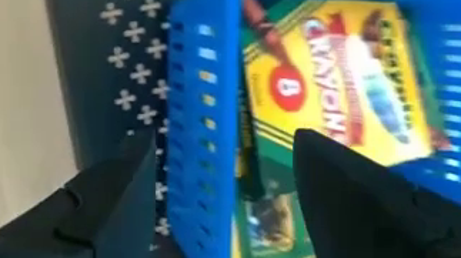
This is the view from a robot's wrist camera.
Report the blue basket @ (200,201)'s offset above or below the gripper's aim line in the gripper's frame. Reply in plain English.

For the arm to point straight at the blue basket @ (200,201), its up/down shift in the tool frame is 41 mm down.

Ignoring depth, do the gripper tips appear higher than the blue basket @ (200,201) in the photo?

Yes.

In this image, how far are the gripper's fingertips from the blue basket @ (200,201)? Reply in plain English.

The blue basket @ (200,201) sits 54 mm from the gripper's fingertips.

